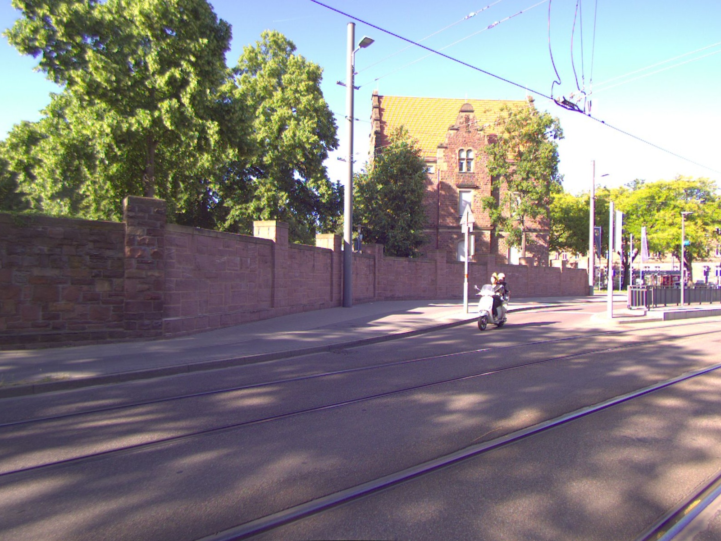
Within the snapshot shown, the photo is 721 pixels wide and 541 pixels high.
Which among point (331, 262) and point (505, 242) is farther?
point (505, 242)

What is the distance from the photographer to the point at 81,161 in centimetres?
1452

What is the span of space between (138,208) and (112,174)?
11995 millimetres

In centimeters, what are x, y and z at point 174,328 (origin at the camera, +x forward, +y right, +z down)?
(928, -394, 119)

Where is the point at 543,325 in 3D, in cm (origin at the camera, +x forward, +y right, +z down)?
(1325, 541, 156)

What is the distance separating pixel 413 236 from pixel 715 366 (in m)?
19.1

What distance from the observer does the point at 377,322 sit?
471 inches

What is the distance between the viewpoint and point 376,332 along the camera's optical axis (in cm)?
1055

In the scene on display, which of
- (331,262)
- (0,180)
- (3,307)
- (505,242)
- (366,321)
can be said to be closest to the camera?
(3,307)

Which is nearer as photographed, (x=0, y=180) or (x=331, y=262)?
(x=331, y=262)

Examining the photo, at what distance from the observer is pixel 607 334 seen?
38.8 feet

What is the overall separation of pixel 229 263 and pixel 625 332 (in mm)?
10642

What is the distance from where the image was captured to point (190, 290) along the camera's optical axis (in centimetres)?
980

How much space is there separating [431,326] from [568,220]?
176ft

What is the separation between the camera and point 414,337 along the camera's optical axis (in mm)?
10591

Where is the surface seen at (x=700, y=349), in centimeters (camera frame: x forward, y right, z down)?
(944, 712, 160)

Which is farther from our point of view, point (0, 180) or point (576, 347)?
point (0, 180)

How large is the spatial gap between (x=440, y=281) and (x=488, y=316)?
11.5m

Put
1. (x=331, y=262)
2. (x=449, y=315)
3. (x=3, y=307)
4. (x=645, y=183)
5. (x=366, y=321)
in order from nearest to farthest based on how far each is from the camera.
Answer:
(x=3, y=307) → (x=366, y=321) → (x=449, y=315) → (x=331, y=262) → (x=645, y=183)

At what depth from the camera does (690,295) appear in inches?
961

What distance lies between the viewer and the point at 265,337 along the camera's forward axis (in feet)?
30.1

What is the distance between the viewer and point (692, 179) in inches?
1946

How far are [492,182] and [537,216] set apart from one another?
7.59 metres
